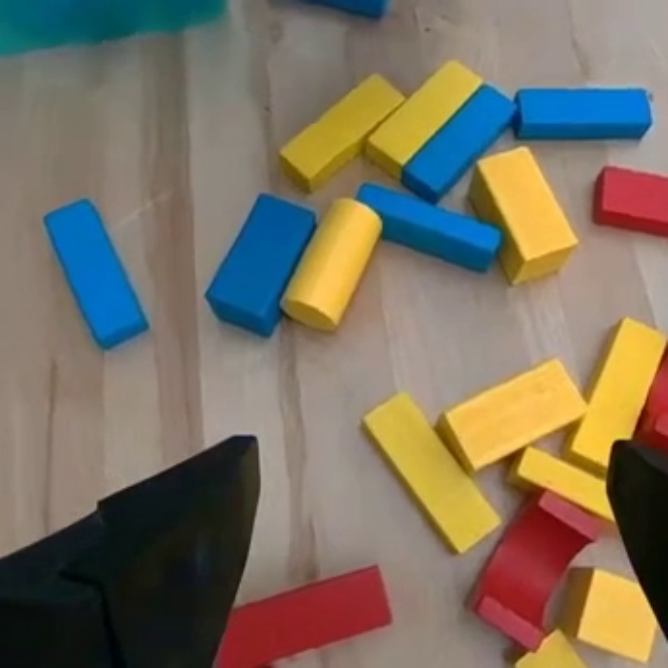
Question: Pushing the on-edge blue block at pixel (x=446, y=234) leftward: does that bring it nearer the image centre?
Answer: yes

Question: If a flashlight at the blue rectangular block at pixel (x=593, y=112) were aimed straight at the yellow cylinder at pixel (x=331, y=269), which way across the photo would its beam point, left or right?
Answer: left

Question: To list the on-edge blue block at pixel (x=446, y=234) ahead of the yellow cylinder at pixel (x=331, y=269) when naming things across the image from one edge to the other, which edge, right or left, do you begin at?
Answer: right

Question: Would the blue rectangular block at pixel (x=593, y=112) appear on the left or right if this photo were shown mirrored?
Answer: left

